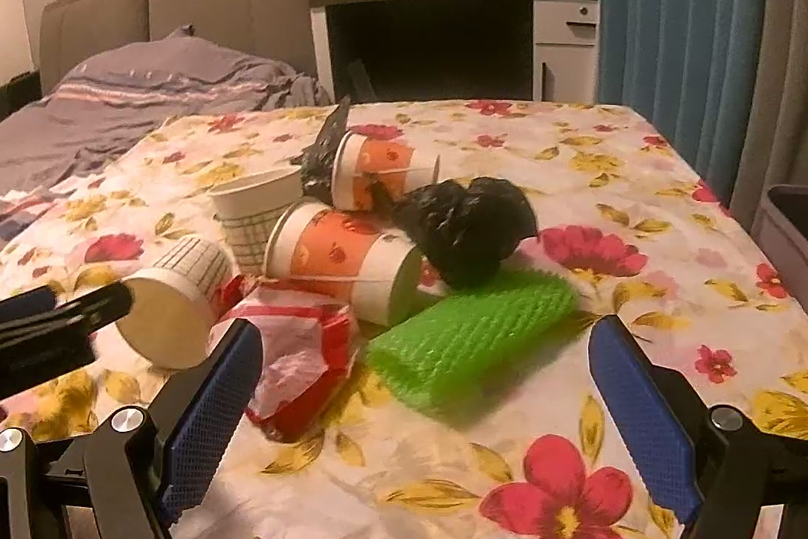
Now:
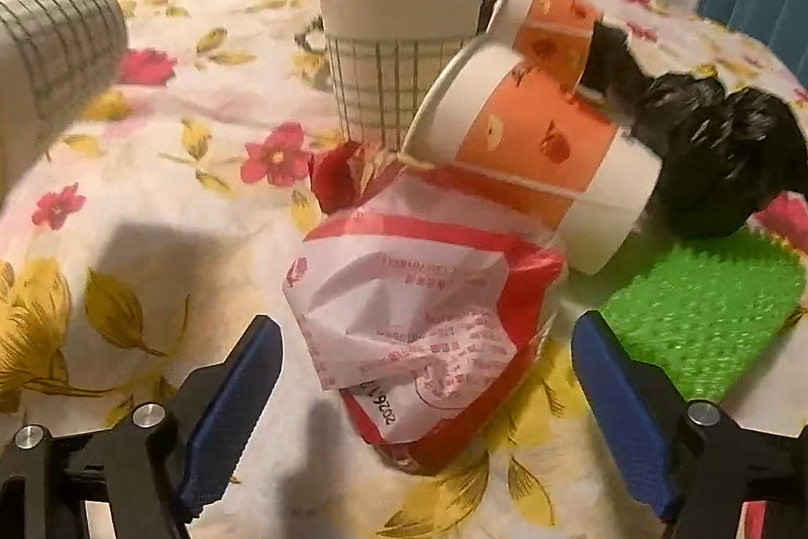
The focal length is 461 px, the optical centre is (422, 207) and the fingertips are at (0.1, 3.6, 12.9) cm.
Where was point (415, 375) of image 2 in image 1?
[263, 378]
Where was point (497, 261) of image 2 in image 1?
[314, 324]
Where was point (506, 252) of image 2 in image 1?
[319, 318]
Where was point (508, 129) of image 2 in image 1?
[311, 251]
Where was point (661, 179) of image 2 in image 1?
[413, 255]
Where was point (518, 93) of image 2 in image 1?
[317, 230]
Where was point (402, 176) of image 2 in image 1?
[257, 288]
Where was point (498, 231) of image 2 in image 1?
[311, 306]
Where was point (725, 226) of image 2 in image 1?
[478, 274]
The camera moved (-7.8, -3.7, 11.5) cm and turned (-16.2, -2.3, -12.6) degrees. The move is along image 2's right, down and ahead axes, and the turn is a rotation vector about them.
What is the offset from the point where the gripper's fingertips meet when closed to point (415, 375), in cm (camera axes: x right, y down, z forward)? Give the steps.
Match in image 1: (263, 378)
Lens distortion: significant, but it mostly cancels in the depth
Without the rotation = (263, 378) rotated by (16.2, 2.3, 12.6) degrees = (273, 207)
Parallax in y = 207 - 375 = -168 px
Pixels from centre = 207 - 207 = 0 px
Depth = (focal length * move down - pixels from centre * move ahead) / parallax = (461 * (-3.7) - 0 * 11.5) / (-168) = (-1705.7 - 0) / (-168) = -1705.7 / (-168) = 10.2 cm
Right of the camera ≈ -0.2 cm
Down from the camera ≈ 3.9 cm
From the fingertips = (right, down, depth) - fingertips = (-0.2, 3.9, 10.2) - (0.1, 3.6, 12.9) = (-0.3, 0.3, -2.7) cm
Between the fingers? maybe
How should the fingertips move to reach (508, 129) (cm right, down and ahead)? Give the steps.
Match in image 1: (311, 251)
Lens distortion: small
Without the rotation = (311, 251) rotated by (16.2, 2.3, 12.6) degrees = (336, 97)
Parallax in x = 336 - 508 = -172 px
Pixels from centre = 336 - 422 = -86 px
Depth = (focal length * move right - pixels from centre * move ahead) / parallax = (461 * (-7.8) - (-86) * 11.5) / (-172) = (-3595.8 - (-989)) / (-172) = -2606.8 / (-172) = 15.2 cm
Right of the camera = (x - centre x) * depth / focal length = (508 - 422) * 15.2 / 461 = 2.8 cm
Down from the camera = (y - centre y) * depth / focal length = (129 - 207) * 15.2 / 461 = -2.6 cm
From the fingertips = (right, down, depth) - fingertips = (2.8, -2.6, 15.2) - (0.1, 3.6, 12.9) = (2.7, -6.2, 2.3) cm
Between the fingers? no
